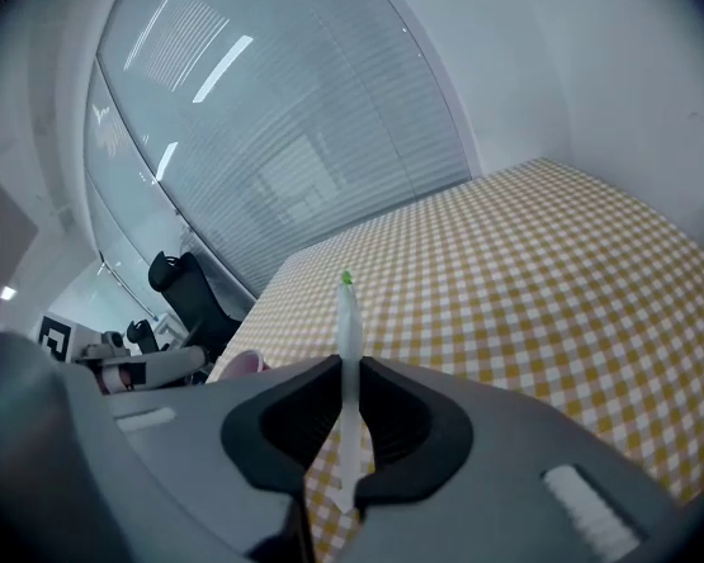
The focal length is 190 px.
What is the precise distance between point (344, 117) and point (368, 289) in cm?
40.7

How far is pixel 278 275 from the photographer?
1.796 feet

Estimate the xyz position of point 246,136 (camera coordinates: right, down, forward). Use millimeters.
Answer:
(-309, -417, 427)

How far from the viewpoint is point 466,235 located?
262mm

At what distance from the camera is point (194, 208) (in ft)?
2.153

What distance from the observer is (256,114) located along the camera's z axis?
379 mm

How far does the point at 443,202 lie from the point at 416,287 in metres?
0.244

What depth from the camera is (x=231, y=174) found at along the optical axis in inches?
20.53

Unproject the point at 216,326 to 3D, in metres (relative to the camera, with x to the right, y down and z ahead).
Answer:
(-0.786, 0.273, 0.977)

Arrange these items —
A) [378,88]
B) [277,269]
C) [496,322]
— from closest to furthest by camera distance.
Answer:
[496,322], [378,88], [277,269]

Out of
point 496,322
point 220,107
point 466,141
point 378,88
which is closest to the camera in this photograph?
point 496,322

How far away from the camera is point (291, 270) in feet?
1.709

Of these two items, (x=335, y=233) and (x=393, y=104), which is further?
(x=335, y=233)

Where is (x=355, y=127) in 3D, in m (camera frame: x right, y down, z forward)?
(0.009, -0.364, 0.374)

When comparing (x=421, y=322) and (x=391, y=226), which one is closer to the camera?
(x=421, y=322)

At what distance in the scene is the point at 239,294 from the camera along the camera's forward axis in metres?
1.008

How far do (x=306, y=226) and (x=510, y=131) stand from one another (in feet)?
2.005

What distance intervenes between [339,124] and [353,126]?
0.115 ft

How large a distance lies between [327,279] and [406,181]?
31.9 centimetres

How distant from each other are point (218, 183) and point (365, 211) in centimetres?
54.0

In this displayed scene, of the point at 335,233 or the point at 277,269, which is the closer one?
the point at 335,233

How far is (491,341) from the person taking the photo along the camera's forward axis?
5.76 inches

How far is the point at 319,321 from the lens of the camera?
0.971 ft
